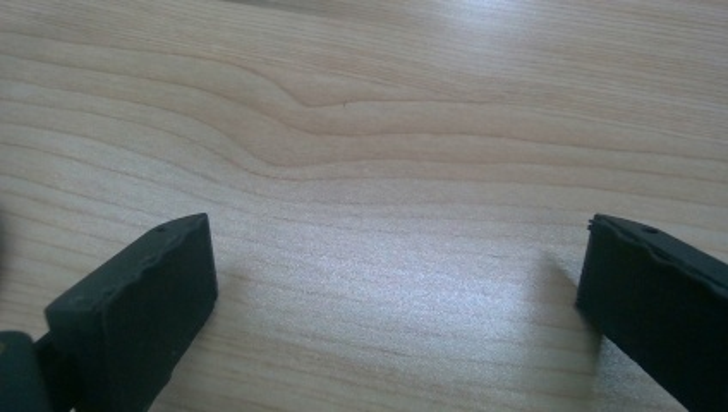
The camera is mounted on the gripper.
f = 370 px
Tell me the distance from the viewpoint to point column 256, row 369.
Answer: 3.5 inches
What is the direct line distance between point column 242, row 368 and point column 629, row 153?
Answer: 5.1 inches
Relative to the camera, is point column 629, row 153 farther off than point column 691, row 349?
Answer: Yep
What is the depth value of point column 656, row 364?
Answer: 2.6 inches
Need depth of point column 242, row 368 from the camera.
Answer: 3.5 inches
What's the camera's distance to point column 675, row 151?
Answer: 4.6 inches
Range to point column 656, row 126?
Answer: 4.8 inches
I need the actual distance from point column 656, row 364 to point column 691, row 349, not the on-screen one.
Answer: 0.3 inches
